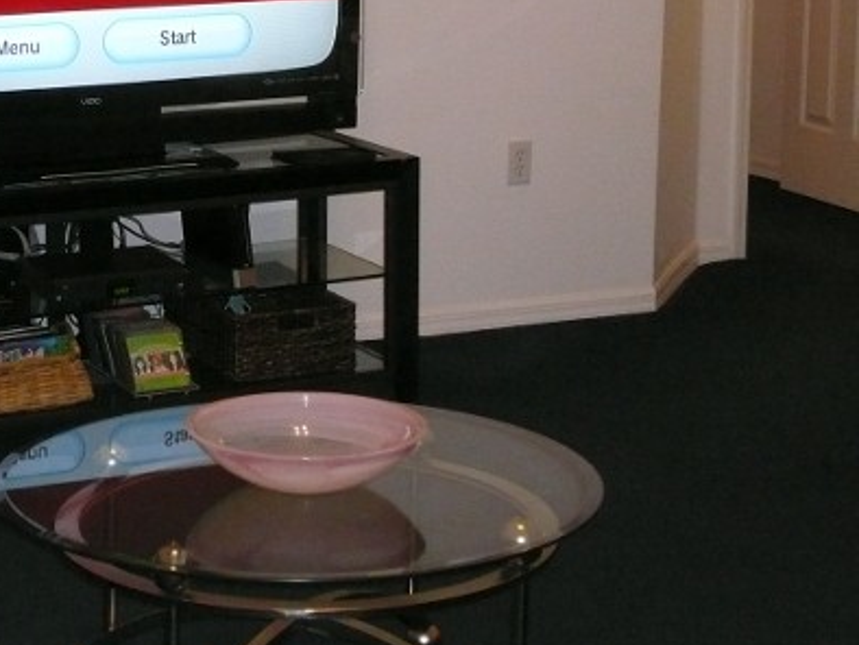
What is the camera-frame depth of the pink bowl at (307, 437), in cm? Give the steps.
Edge pixels: (188, 433), (428, 433)
Actual span across the view ≈ 36.2 cm
Span in pixels = 428 − 188 = 240 px
Focal length ≈ 2340 px
Distance = focal length × actual span ÷ span in pixels = 2340 × 36.2 ÷ 240 = 352.9 cm
